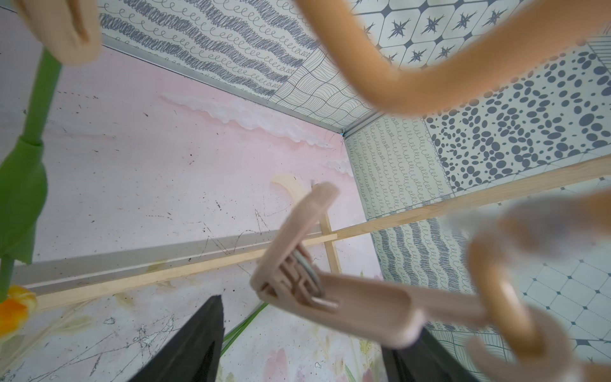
### Find: distance between gripper tips and the tan clip located at [378, 311]. (in metres) Reply in plain English.
0.041 m from the fingertips.

